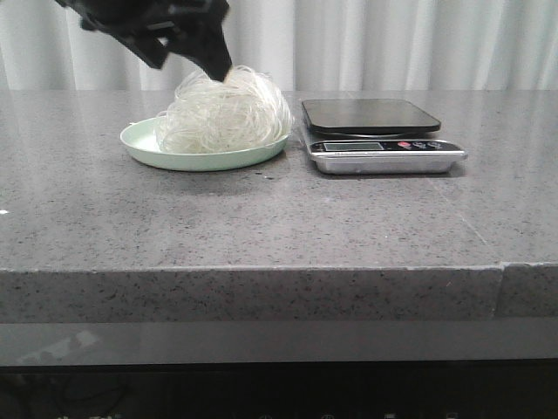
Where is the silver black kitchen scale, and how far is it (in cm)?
(373, 136), 43.2 cm
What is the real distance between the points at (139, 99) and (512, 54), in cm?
79.3
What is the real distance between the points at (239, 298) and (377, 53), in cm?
76.1
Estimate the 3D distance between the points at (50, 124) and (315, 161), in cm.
72.9
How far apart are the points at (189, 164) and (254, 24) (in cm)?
56.2
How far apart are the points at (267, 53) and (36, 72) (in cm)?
46.2
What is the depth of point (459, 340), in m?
0.305
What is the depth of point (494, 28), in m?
0.803
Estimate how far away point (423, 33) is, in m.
0.805
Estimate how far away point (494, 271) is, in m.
0.261
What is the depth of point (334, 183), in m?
0.393
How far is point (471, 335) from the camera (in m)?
0.304
